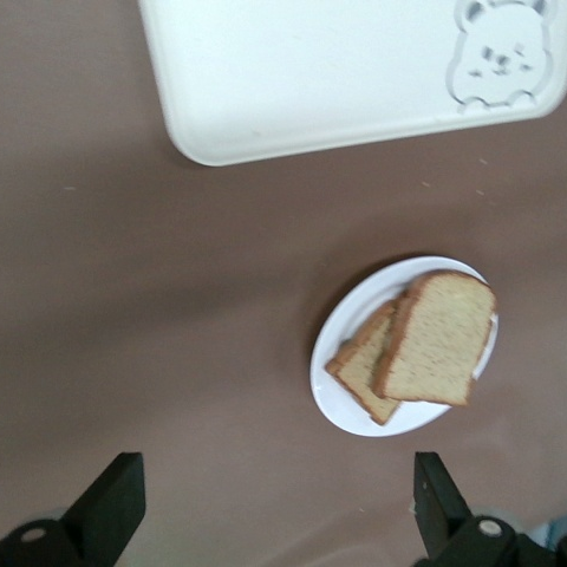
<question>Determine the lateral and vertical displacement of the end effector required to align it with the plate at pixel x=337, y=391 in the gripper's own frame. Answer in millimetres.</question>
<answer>right by 40 millimetres, down by 78 millimetres</answer>
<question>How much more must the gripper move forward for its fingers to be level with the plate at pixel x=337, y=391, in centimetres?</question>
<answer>32.7 centimetres</answer>
